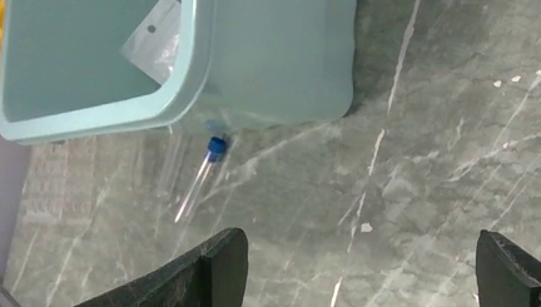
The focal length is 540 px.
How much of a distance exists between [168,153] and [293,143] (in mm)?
155

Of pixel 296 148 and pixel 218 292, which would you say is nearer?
pixel 218 292

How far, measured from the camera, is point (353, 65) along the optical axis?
14.39 inches

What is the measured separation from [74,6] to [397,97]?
236 mm

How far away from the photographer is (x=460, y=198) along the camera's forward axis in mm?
296

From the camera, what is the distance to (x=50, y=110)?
0.400 meters

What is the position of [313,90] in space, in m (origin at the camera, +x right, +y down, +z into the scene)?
(0.027, -0.037, 0.328)

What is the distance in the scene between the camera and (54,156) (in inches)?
26.72

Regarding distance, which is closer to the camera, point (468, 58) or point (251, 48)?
point (251, 48)

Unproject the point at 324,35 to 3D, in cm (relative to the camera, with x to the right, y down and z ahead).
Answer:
(3.4, -7.2, 33.5)

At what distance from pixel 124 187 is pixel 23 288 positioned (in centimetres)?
24.1

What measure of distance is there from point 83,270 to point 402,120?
0.408m

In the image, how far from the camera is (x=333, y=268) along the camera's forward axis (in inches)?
14.11

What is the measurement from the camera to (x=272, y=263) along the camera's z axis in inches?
15.81

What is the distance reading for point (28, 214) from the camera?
2.333 ft

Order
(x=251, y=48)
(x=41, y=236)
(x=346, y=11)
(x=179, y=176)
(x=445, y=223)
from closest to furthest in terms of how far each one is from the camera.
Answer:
1. (x=251, y=48)
2. (x=445, y=223)
3. (x=346, y=11)
4. (x=179, y=176)
5. (x=41, y=236)

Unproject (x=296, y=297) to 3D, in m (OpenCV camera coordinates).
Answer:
(0.018, 0.100, 0.380)

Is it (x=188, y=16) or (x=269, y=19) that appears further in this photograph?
(x=269, y=19)

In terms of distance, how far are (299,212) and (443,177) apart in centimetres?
11.7

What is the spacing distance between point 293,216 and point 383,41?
137mm

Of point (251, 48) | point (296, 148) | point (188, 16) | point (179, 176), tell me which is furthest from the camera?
point (179, 176)

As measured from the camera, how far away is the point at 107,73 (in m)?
0.424

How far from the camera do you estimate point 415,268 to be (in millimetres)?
312
